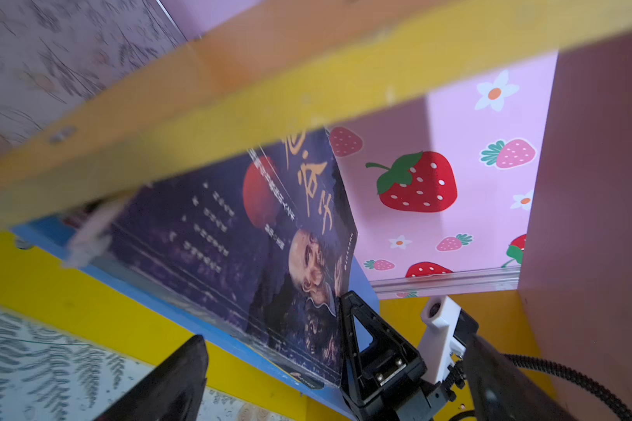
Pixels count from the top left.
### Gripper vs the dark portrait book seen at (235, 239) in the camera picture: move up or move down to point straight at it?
Up

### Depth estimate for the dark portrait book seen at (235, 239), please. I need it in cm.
12.6 cm

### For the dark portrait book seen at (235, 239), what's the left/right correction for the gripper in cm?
Left by 4.8 cm

